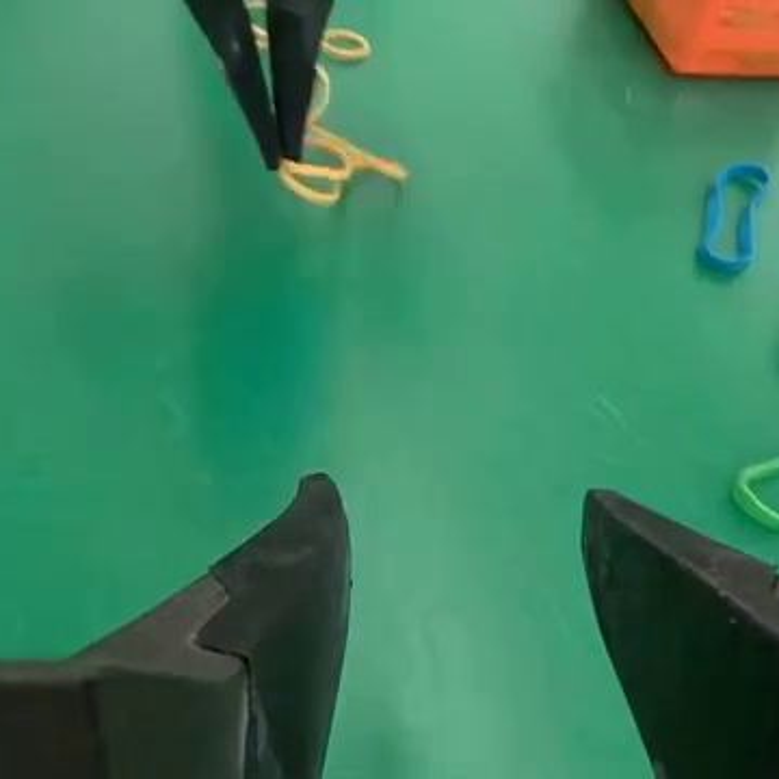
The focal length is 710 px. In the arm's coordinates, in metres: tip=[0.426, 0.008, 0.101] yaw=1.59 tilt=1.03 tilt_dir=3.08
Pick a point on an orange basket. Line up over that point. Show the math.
Orange basket: pixel (717, 35)
Where the gripper would land: (401, 689)
Error right in the picture ≈ 0.159 m
Error up in the picture ≈ 0.319 m
Picture right, in the arm's axes = (cos(yaw), sin(yaw)) = (cos(1.59), sin(1.59)) = (-0.019, 1.000)
Picture up, in the arm's axes = (-sin(yaw), cos(yaw)) = (-1.000, -0.019)
Move = error right · picture right + error up · picture up = 0.159 · (-0.019, 1.000) + 0.319 · (-1.000, -0.019) = (-0.322, 0.153) m
Goal = tip + move = (0.426, 0.008) + (-0.322, 0.153) = (0.104, 0.161) m
Distance to move = √((-0.322)² + 0.153²) = 0.357 m
Lined up before moving (within 0.02 m)? 0.357 ≥ 0.02, so no
